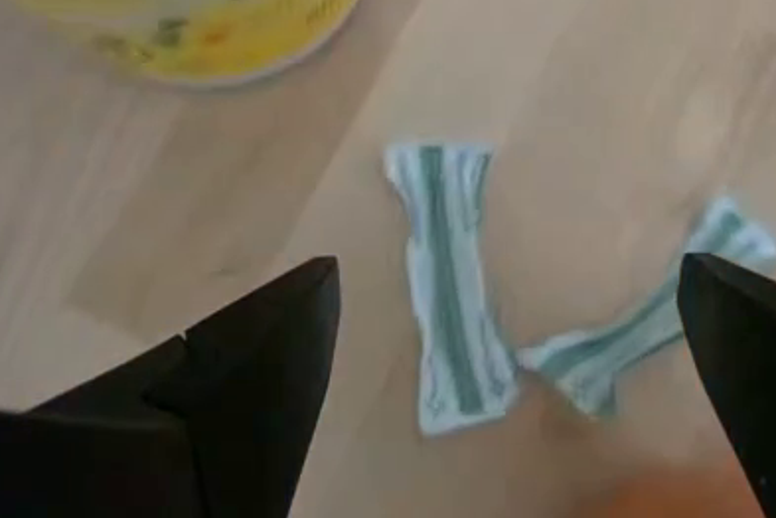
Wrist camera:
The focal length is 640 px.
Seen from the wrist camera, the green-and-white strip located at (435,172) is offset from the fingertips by 0.5 inches to the left.
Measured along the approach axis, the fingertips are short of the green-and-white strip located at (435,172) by 3.6 inches.
